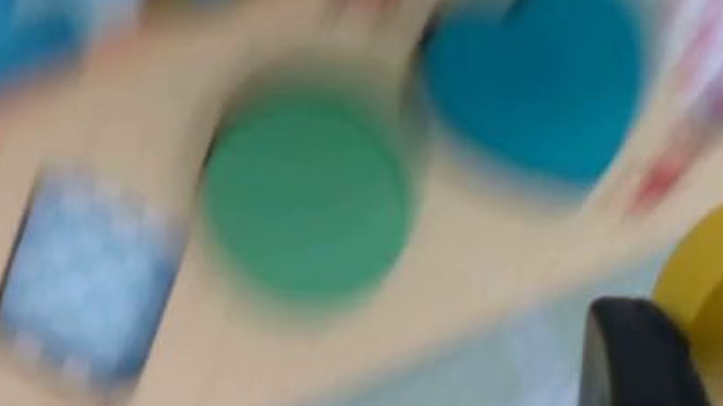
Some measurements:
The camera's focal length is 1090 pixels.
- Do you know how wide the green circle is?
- approx. 3.6 cm
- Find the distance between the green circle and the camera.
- approx. 19.1 cm
